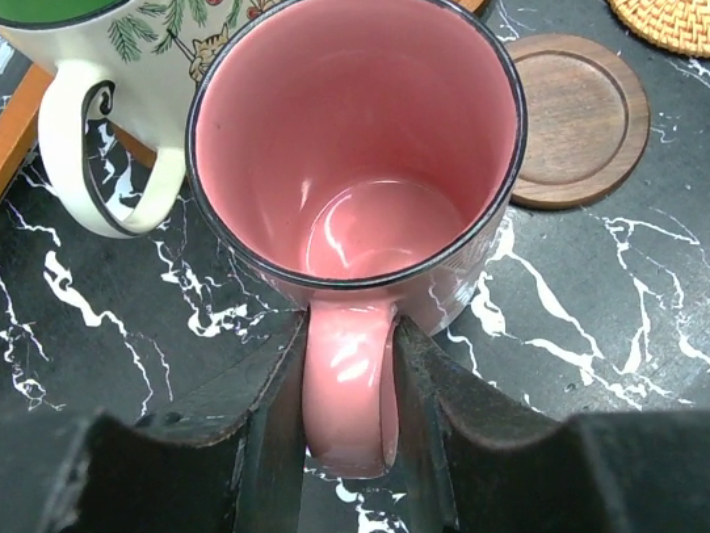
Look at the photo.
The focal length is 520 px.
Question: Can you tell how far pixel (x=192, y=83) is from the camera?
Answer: 19.6 cm

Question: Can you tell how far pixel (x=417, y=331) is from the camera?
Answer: 12.7 cm

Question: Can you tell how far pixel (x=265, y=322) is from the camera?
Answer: 25.3 cm

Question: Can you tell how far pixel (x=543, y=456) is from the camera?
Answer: 3.8 cm

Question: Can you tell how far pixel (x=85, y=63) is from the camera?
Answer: 17.0 cm

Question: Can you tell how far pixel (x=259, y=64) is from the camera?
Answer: 13.8 cm

